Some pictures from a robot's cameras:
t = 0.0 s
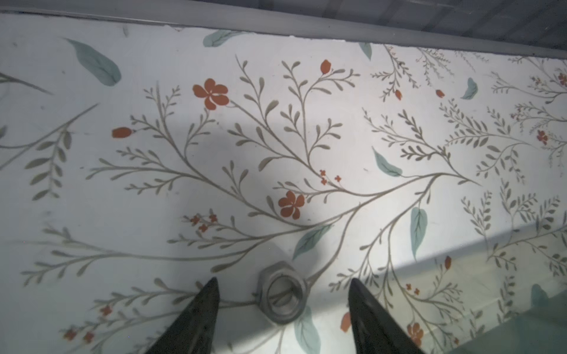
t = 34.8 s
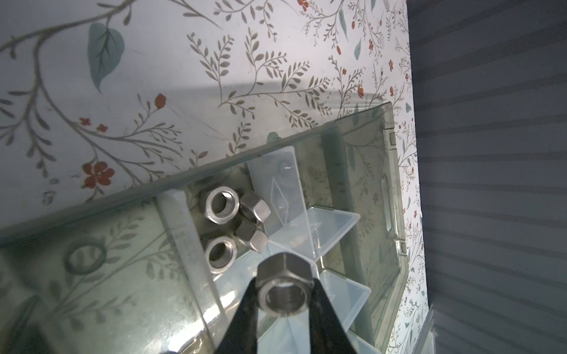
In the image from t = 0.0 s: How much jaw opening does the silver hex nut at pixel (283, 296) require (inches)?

~1.0 inches

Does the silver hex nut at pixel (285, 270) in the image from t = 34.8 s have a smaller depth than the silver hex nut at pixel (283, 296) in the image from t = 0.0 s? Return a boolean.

true

